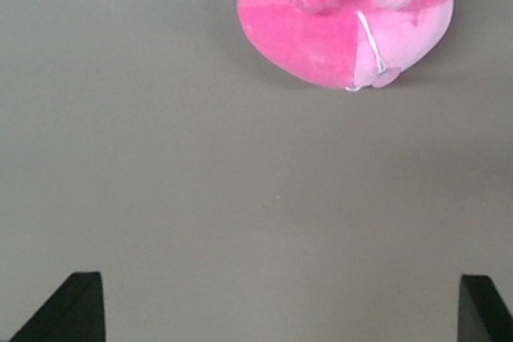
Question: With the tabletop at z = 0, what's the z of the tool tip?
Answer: Roughly 46.6cm.

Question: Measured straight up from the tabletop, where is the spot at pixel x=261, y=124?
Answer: Roughly 0.0cm.

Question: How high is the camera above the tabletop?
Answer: Roughly 61.8cm.

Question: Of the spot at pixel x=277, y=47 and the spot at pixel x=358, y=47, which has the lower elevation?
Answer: The spot at pixel x=277, y=47.

